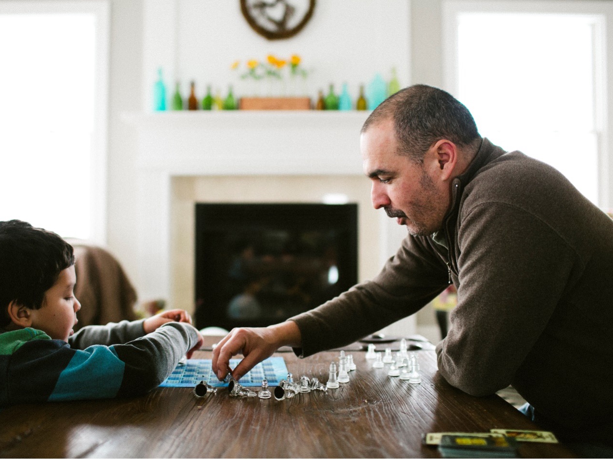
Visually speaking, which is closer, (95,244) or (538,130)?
(95,244)

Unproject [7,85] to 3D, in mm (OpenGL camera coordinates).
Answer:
(-2394, 1154, -3938)

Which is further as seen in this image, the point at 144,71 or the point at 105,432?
the point at 144,71

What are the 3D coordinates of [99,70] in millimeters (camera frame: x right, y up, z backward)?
(-1596, 1231, -3799)

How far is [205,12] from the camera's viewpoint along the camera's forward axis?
3766mm

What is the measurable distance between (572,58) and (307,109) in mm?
2211

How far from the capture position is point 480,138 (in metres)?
1.17

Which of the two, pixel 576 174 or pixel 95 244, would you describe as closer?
pixel 95 244

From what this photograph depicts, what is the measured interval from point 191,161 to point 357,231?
1.37 m

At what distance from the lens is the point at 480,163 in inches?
44.1

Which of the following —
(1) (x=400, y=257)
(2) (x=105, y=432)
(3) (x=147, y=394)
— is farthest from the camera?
(1) (x=400, y=257)

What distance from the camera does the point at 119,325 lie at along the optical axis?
4.23 feet

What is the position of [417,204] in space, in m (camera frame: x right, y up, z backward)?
(0.26, 0.06, -1.15)

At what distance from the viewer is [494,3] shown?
3.89m

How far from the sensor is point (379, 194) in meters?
1.20

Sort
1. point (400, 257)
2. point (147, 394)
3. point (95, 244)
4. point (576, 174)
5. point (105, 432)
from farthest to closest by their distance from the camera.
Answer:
1. point (576, 174)
2. point (95, 244)
3. point (400, 257)
4. point (147, 394)
5. point (105, 432)

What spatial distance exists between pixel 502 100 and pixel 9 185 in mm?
3987

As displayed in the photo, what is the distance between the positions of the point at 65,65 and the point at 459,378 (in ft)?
13.3

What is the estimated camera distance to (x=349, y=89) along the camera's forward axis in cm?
376

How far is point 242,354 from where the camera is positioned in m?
1.16

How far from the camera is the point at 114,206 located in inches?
151

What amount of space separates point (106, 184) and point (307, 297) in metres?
1.78

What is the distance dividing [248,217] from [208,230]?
329 millimetres
